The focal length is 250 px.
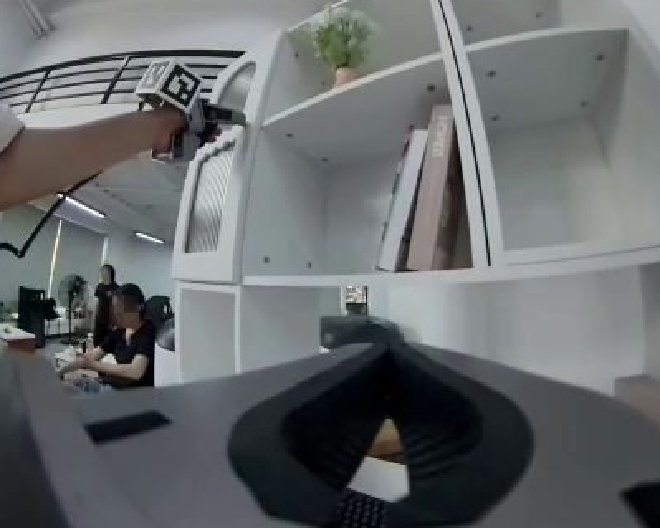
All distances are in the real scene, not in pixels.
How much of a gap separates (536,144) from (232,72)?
0.839 metres

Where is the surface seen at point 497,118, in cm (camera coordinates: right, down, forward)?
(31.5, -27.8, 35.5)

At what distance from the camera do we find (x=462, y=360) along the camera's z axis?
0.090 meters

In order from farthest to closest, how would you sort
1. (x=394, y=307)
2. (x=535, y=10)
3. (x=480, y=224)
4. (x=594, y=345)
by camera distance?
1. (x=394, y=307)
2. (x=594, y=345)
3. (x=535, y=10)
4. (x=480, y=224)

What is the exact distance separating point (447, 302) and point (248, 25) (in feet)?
11.870

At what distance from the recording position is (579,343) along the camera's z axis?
18.55 inches

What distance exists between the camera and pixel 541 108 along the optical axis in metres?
0.297

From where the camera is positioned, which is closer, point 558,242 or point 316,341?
point 558,242

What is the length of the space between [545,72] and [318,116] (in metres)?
0.414

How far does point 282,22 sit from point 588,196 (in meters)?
3.694

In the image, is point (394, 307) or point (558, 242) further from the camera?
point (394, 307)

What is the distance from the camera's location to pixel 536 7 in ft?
0.824

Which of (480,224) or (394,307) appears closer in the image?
(480,224)

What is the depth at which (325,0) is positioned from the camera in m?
2.331

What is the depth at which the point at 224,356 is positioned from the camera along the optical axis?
69.7cm

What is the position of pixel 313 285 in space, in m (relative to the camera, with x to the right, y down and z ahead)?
(-0.023, 0.030, 0.357)

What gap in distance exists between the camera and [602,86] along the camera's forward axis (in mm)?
193

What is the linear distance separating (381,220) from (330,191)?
0.592 ft

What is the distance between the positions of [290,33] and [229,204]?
0.478 meters

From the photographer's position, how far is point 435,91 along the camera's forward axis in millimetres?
324

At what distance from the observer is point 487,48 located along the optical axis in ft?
0.711

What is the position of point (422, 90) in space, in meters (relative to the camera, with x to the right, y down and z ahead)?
(0.143, -0.286, 0.328)

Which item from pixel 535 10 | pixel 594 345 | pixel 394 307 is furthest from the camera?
pixel 394 307
